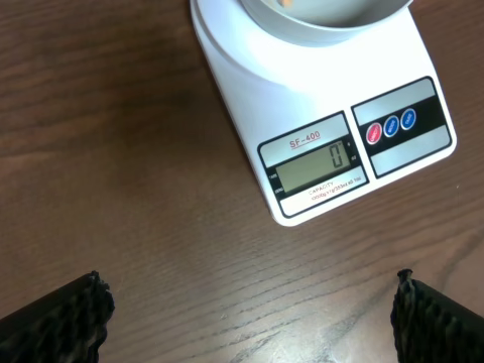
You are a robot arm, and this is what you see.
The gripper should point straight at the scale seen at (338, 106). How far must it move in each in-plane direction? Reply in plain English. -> To aim the arm at the scale seen at (338, 106), jog it 0.059 meters right and 0.019 meters up.
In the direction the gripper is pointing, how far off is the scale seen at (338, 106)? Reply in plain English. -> Along the gripper's pointing direction, the scale seen at (338, 106) lies ahead of the fingertips by 0.159 meters.
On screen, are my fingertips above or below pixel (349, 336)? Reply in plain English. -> In the picture, the fingertips are above pixel (349, 336).
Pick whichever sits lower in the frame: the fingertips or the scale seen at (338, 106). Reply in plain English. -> In the frame, the fingertips appear lower than the scale seen at (338, 106).
